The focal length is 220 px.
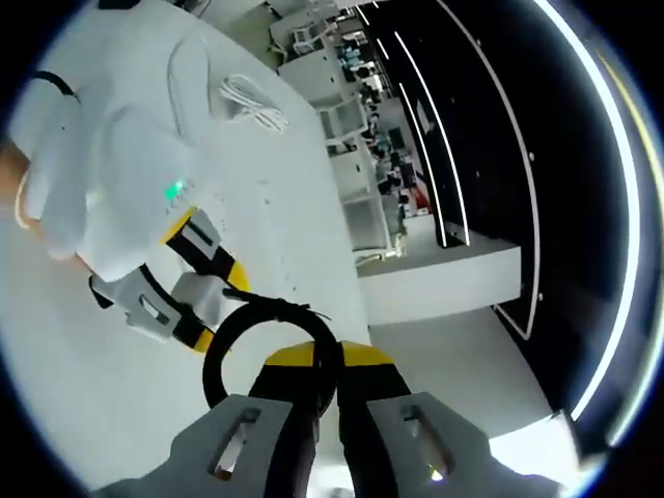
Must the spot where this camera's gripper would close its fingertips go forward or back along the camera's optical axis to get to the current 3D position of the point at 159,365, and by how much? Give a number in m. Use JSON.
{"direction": "forward", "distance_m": 0.037}

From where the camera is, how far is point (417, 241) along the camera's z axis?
581.3 centimetres

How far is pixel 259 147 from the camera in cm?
44.4

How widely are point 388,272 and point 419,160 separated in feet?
12.455

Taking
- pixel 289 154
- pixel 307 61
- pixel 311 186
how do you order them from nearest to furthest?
pixel 289 154, pixel 311 186, pixel 307 61

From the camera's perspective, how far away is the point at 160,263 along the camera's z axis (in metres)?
0.203

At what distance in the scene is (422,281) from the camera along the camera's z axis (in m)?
2.468

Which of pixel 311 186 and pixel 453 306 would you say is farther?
pixel 453 306

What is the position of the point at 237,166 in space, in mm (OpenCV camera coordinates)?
(-176, -154, 367)

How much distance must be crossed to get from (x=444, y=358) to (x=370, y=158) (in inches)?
119.01

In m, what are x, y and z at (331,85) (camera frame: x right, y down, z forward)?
(0.009, -1.866, 2.010)

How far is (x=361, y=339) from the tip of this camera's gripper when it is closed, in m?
0.894

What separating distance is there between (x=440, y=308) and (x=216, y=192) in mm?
2764

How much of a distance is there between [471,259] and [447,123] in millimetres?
3074

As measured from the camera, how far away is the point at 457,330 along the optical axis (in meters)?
2.860

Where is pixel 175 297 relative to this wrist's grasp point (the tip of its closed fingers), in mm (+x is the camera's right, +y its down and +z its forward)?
(-136, -16, 14)

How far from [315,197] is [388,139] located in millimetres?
5164

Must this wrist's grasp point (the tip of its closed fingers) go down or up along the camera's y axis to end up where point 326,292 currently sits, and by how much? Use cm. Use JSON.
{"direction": "down", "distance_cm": 7.8}

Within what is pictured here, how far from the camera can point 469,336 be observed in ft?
8.497

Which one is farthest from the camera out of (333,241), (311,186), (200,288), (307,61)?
(307,61)

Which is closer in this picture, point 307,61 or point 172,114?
point 172,114

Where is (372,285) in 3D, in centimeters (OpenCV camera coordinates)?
(52.8, 46.9, 268.7)

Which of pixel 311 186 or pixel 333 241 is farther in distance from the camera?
pixel 333 241

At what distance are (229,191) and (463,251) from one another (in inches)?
115.13

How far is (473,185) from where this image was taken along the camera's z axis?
334.8cm

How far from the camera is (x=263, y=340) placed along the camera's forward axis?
35.2 cm

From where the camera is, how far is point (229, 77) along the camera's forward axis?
0.304 m
